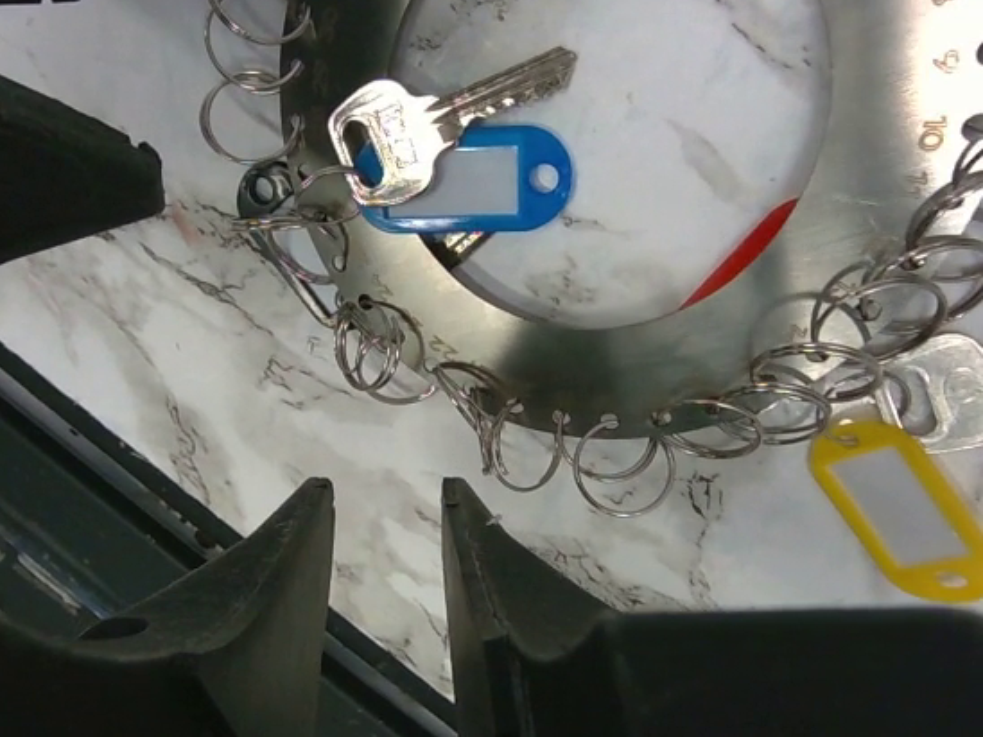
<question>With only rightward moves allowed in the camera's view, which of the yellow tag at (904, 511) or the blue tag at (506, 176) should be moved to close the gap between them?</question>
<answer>The blue tag.</answer>
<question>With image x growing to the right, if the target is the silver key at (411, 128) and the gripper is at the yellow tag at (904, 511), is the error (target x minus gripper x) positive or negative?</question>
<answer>Negative.</answer>
